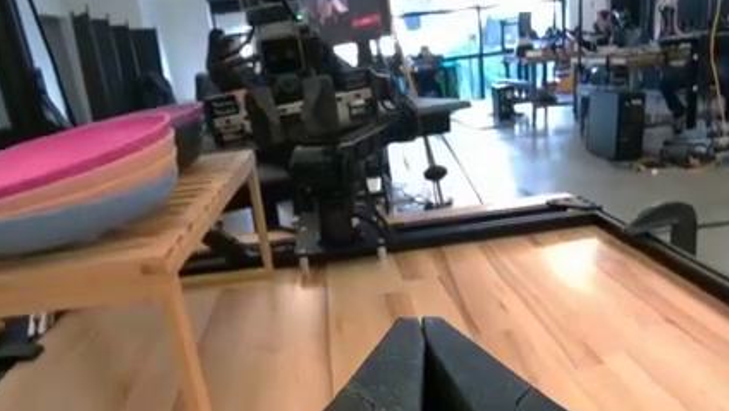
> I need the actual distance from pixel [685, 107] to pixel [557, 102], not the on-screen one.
1173 mm
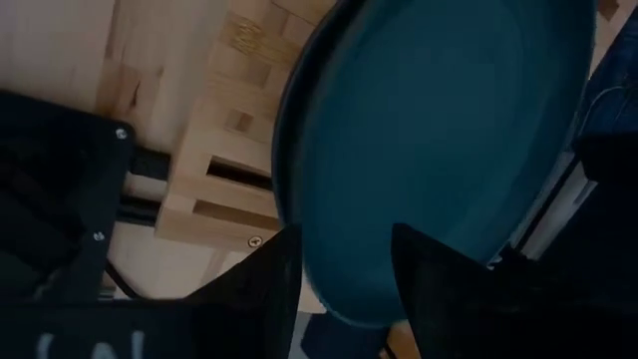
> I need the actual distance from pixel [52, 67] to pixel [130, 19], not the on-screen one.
75 mm
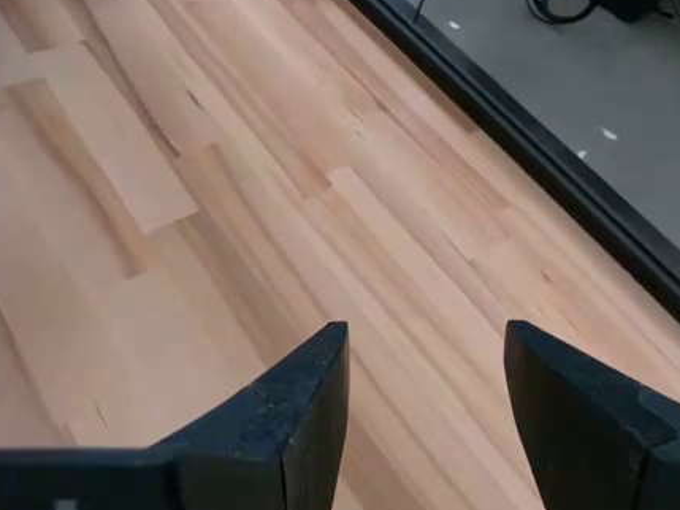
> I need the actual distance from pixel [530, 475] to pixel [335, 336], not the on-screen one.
271 mm
